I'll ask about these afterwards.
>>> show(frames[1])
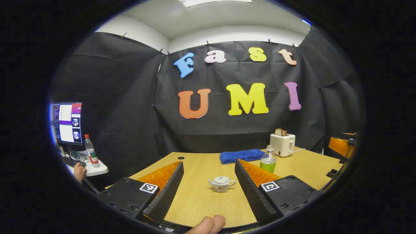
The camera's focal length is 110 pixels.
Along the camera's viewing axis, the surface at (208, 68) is eight hundred sixty-seven millimetres out.
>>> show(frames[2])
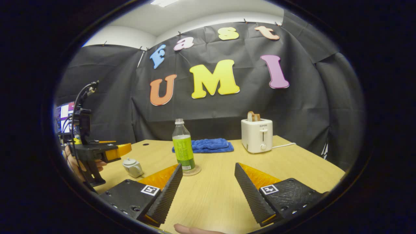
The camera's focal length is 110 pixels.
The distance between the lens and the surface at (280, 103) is five hundred seventy-three millimetres.
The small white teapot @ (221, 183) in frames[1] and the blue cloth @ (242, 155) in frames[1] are three hundred sixty-one millimetres apart.
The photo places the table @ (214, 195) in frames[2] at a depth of two hundred one millimetres.
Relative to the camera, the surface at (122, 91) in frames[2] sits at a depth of eight hundred thirty-nine millimetres.
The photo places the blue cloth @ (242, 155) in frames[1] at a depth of five hundred eighty-nine millimetres.
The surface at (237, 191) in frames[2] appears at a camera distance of two hundred six millimetres.
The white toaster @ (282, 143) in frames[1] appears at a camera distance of four hundred eighty-six millimetres.
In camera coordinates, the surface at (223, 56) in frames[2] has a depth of seven hundred three millimetres.
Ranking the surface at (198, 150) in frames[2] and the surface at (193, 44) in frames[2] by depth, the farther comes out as the surface at (193, 44) in frames[2].
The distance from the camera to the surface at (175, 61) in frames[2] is eight hundred forty-two millimetres.
